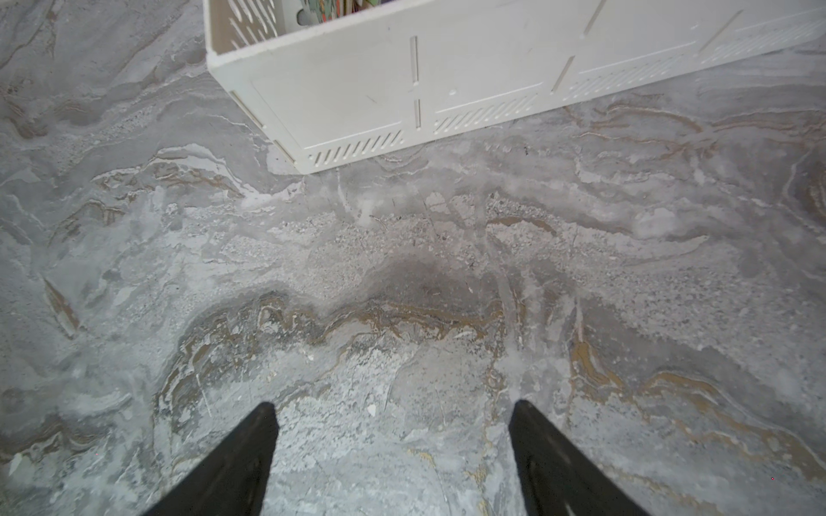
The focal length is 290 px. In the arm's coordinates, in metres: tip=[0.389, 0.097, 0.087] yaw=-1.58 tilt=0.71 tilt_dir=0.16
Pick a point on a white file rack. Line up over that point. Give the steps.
White file rack: at (358, 103)
Going straight down, the gripper lands at: (416, 380)
Offset right in the picture ≈ -0.024 m
Offset up in the picture ≈ 0.131 m
Picture right, in the arm's axes = (cos(yaw), sin(yaw)) = (cos(-1.58), sin(-1.58)) = (-0.009, -1.000)
Picture up, in the arm's axes = (-sin(yaw), cos(yaw)) = (1.000, -0.009)
Move = offset right * picture right + offset up * picture up = -0.024 * (-0.009, -1.000) + 0.131 * (1.000, -0.009) = (0.131, 0.023) m
Target = tip + move = (0.389, 0.097) + (0.131, 0.023) = (0.520, 0.120) m
Length of the move = sqrt(0.131^2 + 0.023^2) = 0.133 m
Lined up before the move (within 0.02 m)? 0.133 >= 0.02, so no
